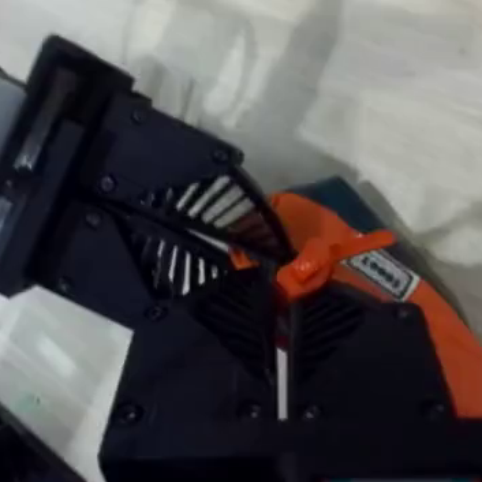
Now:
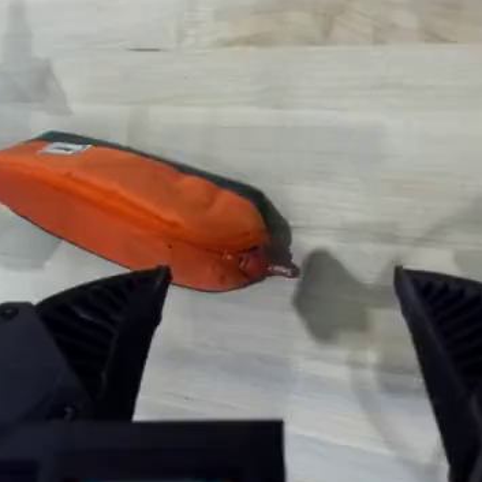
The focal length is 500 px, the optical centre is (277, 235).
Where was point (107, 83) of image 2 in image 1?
[436, 157]
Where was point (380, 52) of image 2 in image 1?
out of view
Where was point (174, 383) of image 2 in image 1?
out of view
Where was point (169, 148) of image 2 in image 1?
out of view
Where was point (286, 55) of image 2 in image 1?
out of view
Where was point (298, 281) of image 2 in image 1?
out of view
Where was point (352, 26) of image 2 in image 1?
out of view
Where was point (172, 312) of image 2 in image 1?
hidden
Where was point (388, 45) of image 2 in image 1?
out of view
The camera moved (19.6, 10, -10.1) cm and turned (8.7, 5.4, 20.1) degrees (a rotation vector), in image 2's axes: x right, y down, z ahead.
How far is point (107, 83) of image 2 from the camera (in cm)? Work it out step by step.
In image 1: (436, 157)
Lens distortion: small
Without the rotation = (436, 157) rotated by (-8.7, -5.4, -20.1) degrees = (362, 193)
Shift in x = 362 − 107 = 255 px
Pixels from centre = 362 − 277 = 85 px
Depth = (focal length × move right − pixels from centre × move ahead) / shift = (500 × 19.6 − 85 × (-10.1)) / 255 = (9800 − (-858.5)) / 255 = 10658.5 / 255 = 41.8 cm
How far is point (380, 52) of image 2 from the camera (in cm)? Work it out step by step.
In image 1: out of view, so can't triangulate
Estimated depth ≈ 34.8 cm
